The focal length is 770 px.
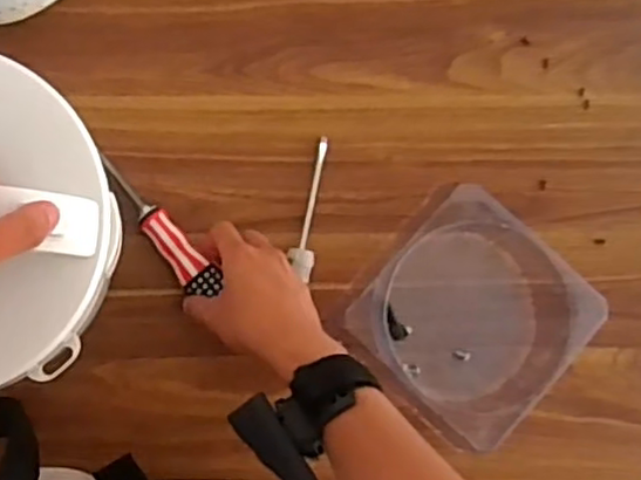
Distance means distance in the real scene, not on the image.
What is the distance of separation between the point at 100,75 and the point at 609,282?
0.473 meters

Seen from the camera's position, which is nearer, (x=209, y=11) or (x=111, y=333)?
(x=111, y=333)

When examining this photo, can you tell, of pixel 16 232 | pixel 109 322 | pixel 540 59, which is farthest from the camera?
pixel 540 59

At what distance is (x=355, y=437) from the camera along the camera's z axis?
1.550 feet

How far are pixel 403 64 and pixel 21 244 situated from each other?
43.5 cm

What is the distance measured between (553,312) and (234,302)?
0.301 m

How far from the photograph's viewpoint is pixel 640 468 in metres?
0.730

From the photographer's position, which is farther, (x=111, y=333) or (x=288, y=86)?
(x=288, y=86)

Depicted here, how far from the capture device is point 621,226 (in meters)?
0.734

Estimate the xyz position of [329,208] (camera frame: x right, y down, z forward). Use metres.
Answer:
(0.003, -0.026, 0.665)

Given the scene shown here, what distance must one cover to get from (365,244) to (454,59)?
0.615ft

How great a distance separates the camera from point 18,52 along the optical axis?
60.0 centimetres

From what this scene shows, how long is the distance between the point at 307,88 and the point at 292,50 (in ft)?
0.117

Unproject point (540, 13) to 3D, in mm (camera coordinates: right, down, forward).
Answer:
(188, -202, 745)

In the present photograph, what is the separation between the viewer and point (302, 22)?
0.684 m

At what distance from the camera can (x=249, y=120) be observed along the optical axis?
0.661 meters

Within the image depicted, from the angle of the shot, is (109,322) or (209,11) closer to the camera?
(109,322)

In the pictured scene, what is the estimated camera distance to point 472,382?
685mm

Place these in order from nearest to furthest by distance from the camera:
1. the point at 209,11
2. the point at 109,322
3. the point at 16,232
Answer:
the point at 16,232
the point at 109,322
the point at 209,11

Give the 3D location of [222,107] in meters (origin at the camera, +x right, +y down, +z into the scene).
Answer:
(-0.087, -0.113, 0.654)

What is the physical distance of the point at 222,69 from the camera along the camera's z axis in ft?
2.157

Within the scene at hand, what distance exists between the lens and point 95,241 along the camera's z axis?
419 mm

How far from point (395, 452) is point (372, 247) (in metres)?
0.247
